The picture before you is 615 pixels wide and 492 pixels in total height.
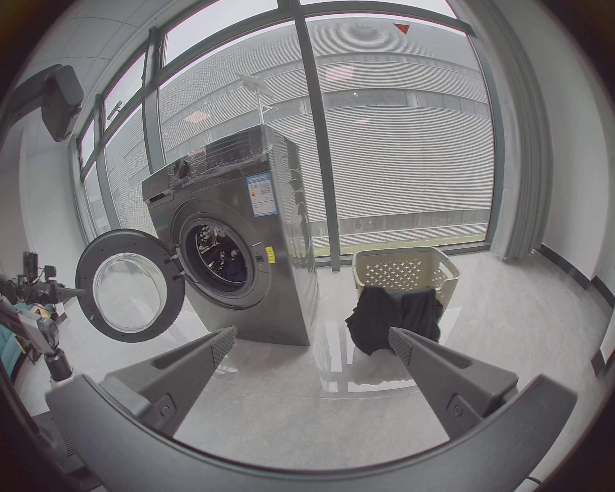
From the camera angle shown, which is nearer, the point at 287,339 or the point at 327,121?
the point at 287,339

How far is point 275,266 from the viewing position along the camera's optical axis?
503 millimetres

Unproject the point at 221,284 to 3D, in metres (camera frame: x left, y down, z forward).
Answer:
(0.375, 0.170, 0.659)

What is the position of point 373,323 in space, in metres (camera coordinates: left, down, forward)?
(-0.208, 0.251, 0.480)

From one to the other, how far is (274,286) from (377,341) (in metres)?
0.396

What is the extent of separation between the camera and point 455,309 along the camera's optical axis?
0.661 m

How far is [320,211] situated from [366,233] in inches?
15.21

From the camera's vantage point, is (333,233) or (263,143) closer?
(263,143)

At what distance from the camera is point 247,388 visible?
0.509 meters

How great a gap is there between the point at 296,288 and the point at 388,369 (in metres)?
0.486

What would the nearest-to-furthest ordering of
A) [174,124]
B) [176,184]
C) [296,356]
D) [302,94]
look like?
1. [176,184]
2. [296,356]
3. [302,94]
4. [174,124]

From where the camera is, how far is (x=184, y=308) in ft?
3.271

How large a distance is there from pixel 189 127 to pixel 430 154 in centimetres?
189.5

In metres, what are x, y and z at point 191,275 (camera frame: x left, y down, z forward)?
(0.503, 0.130, 0.620)

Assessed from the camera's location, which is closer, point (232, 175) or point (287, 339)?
point (232, 175)

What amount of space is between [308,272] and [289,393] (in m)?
0.492

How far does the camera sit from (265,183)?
0.404 meters

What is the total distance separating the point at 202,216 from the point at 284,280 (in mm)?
344

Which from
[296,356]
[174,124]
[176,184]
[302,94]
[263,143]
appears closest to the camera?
[263,143]

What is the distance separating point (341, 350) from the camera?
63.6cm

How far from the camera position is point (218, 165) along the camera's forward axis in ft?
1.281

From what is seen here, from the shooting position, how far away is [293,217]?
21.52 inches

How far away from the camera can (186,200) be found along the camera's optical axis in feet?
1.513
